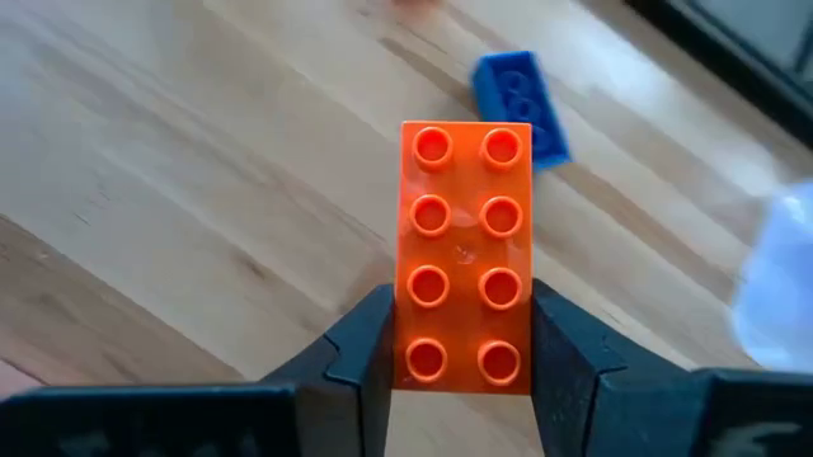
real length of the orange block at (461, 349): 2.3 inches
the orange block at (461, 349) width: 1.1 inches
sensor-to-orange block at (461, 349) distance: 3.5 inches
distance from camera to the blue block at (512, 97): 8.8 inches
